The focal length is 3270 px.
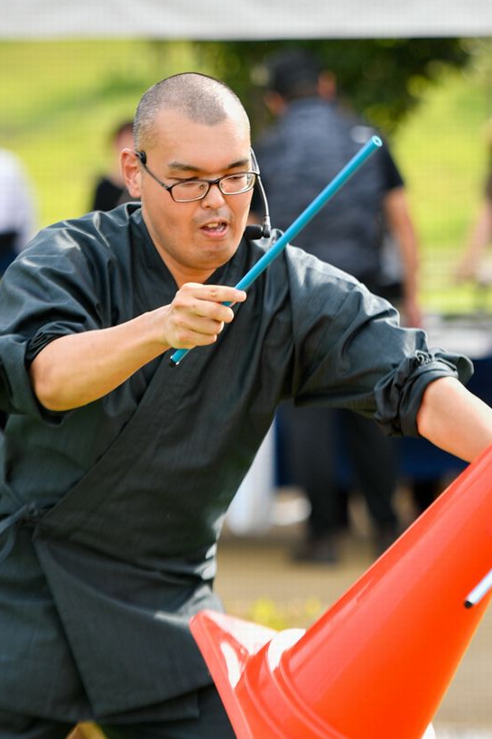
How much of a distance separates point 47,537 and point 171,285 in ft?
1.45

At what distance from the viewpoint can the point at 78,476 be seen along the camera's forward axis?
16.4 feet

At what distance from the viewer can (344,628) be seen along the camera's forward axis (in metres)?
4.57

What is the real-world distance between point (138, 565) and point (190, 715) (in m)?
0.25

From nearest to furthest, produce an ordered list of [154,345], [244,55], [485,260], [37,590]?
[154,345]
[37,590]
[244,55]
[485,260]

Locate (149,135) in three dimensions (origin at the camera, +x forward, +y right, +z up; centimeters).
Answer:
(483, -14, 34)

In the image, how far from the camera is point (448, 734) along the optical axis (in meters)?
9.59

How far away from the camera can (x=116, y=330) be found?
430cm

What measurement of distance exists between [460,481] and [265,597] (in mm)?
8411

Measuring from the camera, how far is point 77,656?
16.8 feet

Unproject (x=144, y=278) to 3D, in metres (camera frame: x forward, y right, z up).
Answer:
(5.05, -0.16, 0.14)

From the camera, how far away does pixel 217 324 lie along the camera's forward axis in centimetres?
410

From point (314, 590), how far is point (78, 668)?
8019 millimetres

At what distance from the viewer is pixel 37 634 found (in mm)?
5120

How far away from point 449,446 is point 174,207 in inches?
20.9

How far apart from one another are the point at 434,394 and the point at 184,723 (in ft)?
2.57

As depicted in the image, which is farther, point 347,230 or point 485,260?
point 485,260

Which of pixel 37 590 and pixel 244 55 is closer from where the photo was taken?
pixel 37 590

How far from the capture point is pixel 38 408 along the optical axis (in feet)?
14.8

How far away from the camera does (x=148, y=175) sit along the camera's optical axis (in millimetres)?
4840

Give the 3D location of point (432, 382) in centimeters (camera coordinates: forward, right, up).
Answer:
(477, 27, -2)

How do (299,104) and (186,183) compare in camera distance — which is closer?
(186,183)

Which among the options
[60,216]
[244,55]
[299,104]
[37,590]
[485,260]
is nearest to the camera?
[37,590]
